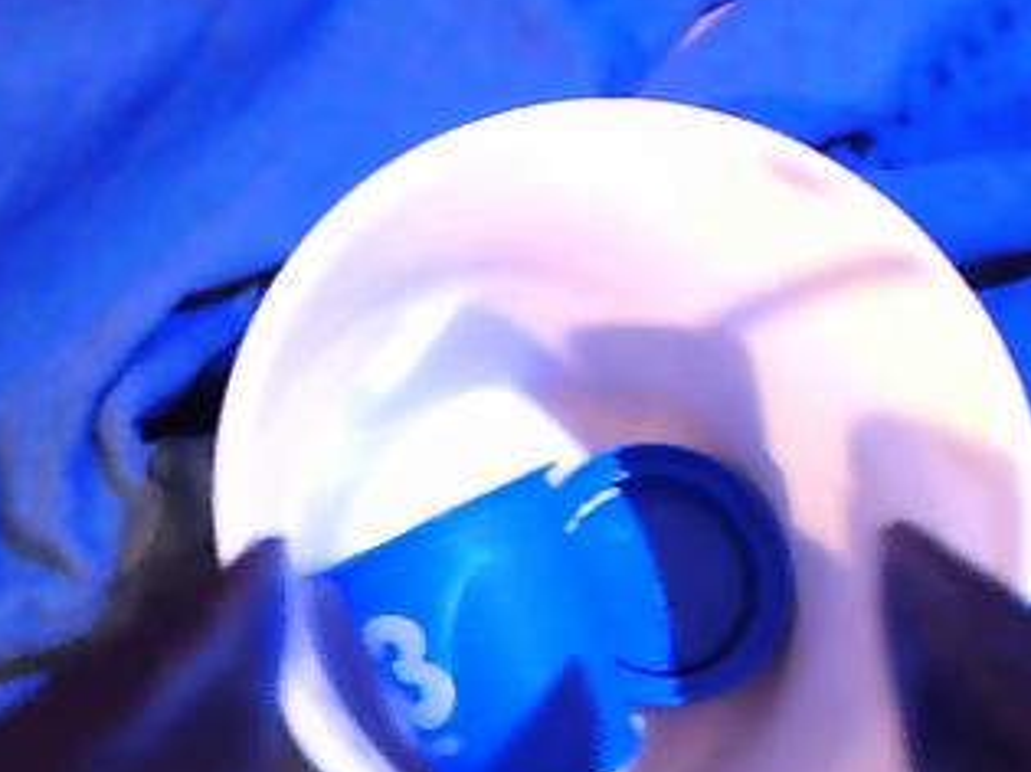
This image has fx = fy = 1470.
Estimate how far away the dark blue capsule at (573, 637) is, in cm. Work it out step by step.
True size ≈ 3.4 cm
Edges: (501, 487), (633, 762)
Size in the image = √((633 - 501)² + (762 - 487)²) = 305 px
Depth = focal length × true size / size in the image = 1470 × 3.4 / 305 = 16.4 cm
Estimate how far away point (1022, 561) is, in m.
0.145
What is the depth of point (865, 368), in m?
0.167
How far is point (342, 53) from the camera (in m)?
0.235
